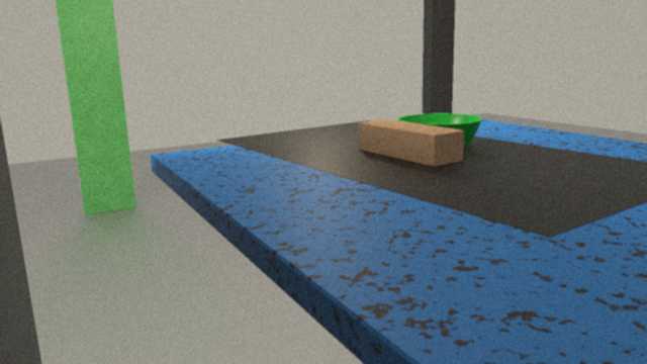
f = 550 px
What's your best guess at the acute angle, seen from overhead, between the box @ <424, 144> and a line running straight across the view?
56°
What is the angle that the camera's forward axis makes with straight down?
76°
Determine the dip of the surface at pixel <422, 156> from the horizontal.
90°
